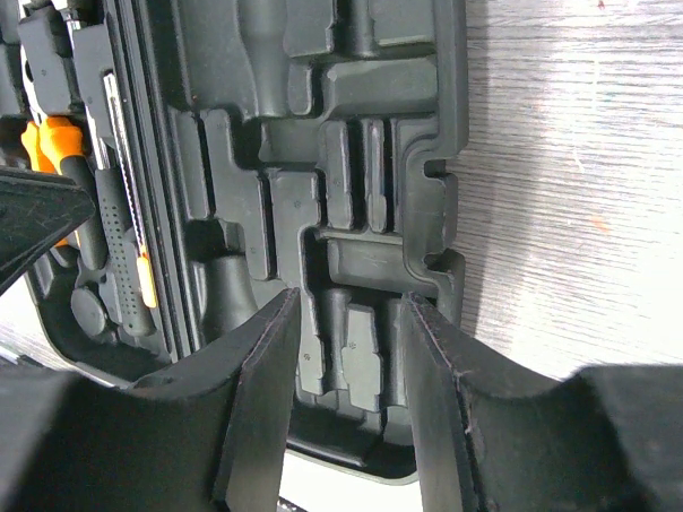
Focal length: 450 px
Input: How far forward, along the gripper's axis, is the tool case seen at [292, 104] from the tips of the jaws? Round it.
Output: Estimated 8 cm.
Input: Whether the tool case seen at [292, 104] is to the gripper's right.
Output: no
